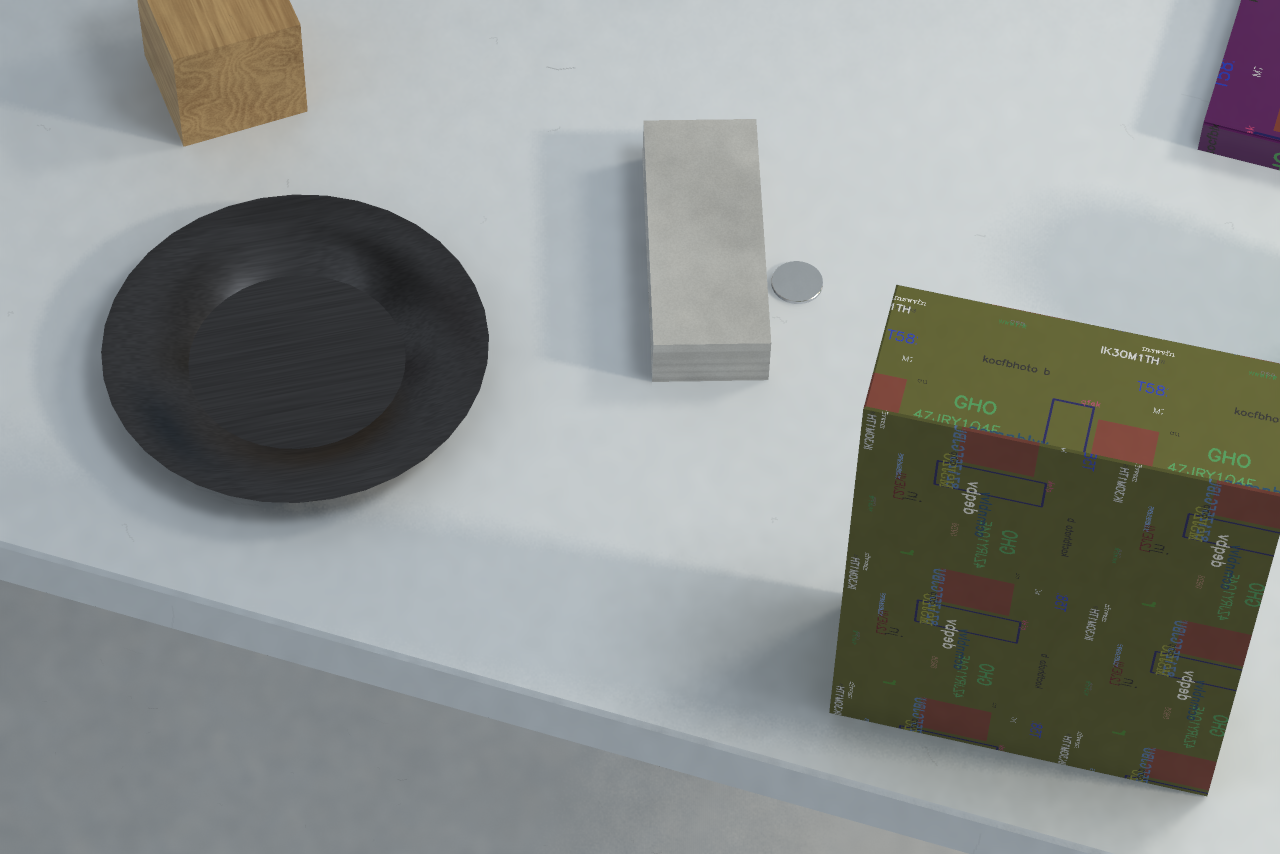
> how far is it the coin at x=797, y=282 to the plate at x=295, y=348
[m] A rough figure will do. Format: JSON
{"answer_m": 0.2}
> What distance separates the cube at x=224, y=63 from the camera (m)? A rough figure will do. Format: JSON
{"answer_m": 1.7}
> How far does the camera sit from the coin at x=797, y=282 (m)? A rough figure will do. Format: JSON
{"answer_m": 1.7}
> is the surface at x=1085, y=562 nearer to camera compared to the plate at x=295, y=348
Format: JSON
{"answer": true}
